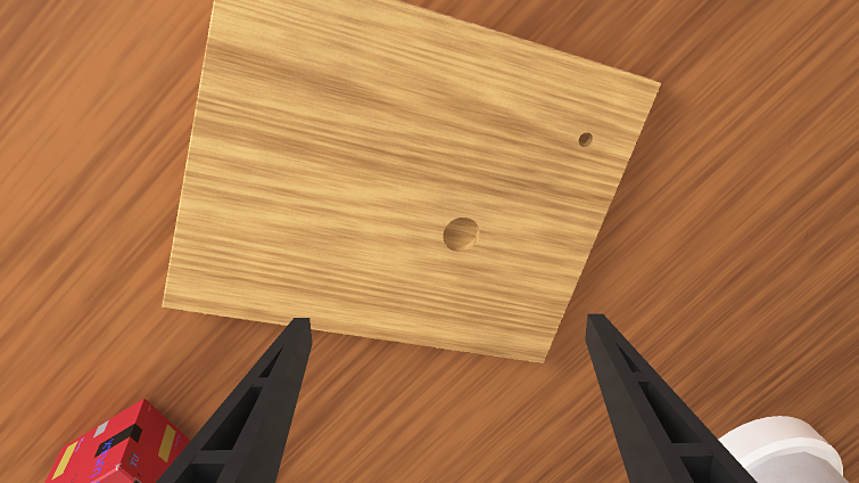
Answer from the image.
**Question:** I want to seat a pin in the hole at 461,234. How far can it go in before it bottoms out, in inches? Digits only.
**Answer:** 0.2

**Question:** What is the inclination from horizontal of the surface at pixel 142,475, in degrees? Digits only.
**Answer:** 90

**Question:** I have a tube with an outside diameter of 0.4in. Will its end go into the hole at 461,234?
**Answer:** yes

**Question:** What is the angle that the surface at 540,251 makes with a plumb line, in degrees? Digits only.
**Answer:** 90

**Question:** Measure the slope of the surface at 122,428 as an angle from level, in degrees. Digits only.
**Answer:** 90

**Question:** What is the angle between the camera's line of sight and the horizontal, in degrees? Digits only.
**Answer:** 62

